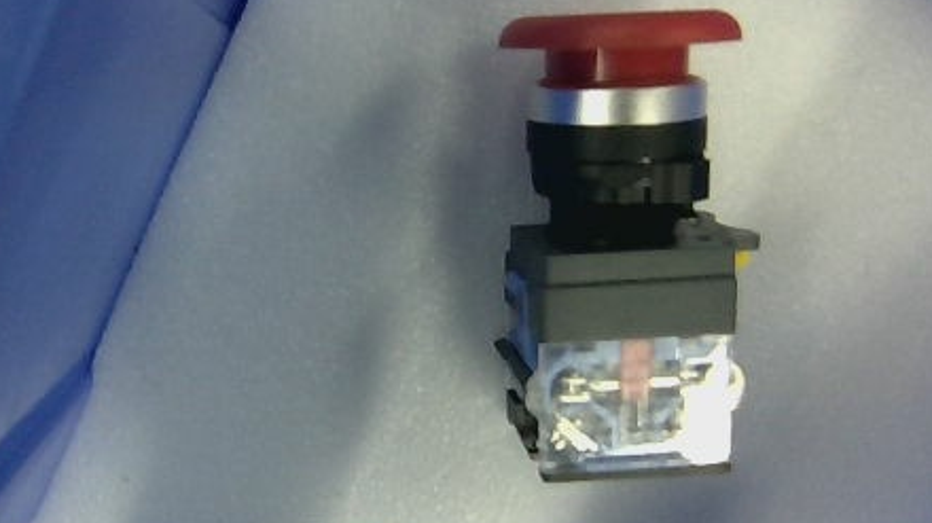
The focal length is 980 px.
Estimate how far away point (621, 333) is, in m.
0.168
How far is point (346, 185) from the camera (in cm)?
19.7
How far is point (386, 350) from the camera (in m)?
0.202
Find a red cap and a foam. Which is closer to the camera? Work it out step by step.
Red cap: pixel (615, 49), depth ≈ 16.0 cm
Foam: pixel (299, 377), depth ≈ 20.3 cm
Comparison: 16.0 < 20.3
Answer: red cap
